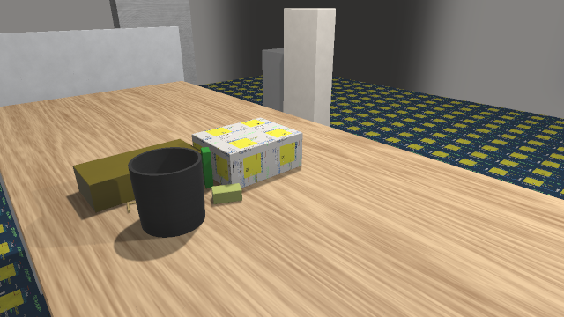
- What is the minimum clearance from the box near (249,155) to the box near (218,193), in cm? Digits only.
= 0.9
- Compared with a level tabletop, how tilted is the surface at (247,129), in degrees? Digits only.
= 0
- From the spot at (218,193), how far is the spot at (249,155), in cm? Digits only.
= 9.7
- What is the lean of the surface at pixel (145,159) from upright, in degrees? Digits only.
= 1
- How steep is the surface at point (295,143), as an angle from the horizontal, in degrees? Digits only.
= 90
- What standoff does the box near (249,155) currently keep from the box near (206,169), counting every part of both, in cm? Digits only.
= 0.8
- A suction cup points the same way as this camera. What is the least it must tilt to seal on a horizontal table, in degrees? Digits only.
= 66
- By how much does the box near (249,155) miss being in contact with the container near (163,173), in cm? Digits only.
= 7.2
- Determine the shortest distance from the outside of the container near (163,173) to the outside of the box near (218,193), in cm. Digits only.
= 2.2
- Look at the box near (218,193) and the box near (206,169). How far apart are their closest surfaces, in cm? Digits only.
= 3.5
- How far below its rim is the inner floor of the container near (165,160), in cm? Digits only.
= 10.4
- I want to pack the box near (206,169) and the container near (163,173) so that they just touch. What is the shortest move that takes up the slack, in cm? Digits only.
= 5.6
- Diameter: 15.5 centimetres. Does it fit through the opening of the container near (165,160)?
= no
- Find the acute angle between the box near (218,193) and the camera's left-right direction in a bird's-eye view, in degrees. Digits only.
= 16
